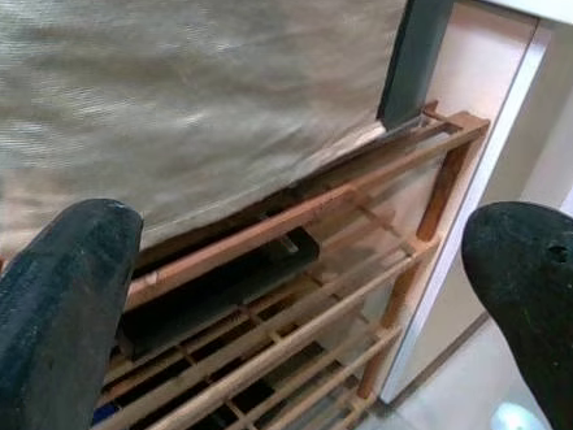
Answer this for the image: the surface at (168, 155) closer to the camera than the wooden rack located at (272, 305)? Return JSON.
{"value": true}
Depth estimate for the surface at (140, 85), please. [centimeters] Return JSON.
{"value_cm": 25.2}
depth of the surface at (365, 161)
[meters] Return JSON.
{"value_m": 0.481}
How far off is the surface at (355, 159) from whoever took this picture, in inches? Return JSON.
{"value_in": 18.8}
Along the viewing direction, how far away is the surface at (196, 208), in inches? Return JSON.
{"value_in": 12.8}
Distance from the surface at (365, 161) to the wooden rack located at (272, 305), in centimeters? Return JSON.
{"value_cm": 21.4}
